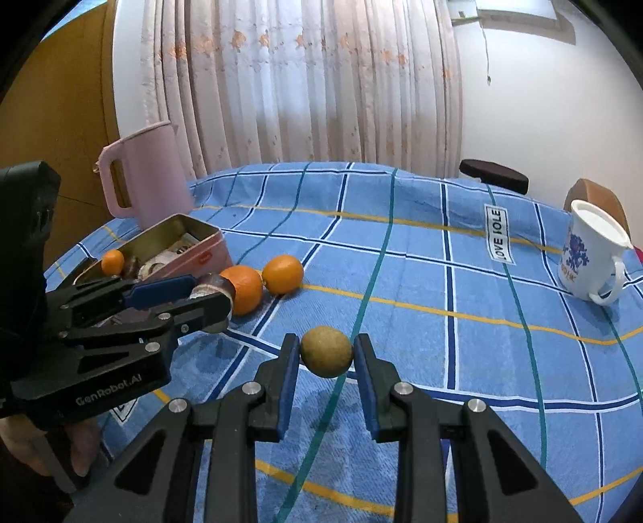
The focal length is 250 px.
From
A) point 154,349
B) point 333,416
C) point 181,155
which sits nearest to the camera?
point 154,349

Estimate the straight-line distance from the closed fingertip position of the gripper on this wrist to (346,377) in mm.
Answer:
42

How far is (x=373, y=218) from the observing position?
0.334 m

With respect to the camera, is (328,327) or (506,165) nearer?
(328,327)

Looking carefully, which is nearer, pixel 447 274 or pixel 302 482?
pixel 302 482

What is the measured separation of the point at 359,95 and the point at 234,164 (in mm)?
823

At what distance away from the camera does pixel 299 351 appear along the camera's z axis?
114mm

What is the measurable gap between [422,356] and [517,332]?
0.096 m

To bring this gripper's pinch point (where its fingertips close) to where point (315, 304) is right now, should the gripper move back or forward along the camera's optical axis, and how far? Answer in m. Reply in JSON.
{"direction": "forward", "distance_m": 0.086}

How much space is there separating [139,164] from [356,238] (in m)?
0.432

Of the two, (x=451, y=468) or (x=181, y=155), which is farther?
(x=181, y=155)

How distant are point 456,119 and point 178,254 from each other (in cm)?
239.4

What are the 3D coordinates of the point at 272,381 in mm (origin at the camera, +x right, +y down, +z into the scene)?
(-18, 37, 81)

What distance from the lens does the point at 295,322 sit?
198 mm

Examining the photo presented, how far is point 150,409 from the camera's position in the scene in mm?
130

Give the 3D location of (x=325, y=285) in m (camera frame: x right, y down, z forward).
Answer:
(0.001, 0.008, 0.234)

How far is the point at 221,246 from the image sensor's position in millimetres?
249

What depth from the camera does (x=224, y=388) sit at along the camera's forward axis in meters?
0.151

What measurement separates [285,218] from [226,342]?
0.230 metres

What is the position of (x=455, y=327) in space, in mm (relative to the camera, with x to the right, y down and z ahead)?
(105, 41, 176)

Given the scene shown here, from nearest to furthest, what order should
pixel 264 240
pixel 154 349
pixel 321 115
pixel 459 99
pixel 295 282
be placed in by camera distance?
pixel 154 349 → pixel 295 282 → pixel 264 240 → pixel 321 115 → pixel 459 99

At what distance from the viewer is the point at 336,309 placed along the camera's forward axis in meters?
0.207

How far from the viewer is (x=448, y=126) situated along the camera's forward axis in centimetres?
168.4

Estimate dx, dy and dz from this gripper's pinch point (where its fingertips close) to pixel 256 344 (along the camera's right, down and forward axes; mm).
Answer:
(-54, 16, 52)

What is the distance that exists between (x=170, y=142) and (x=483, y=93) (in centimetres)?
248.0

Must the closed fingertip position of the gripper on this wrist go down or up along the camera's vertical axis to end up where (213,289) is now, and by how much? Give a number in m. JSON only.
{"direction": "up", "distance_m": 0.028}

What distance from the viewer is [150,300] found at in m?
0.142
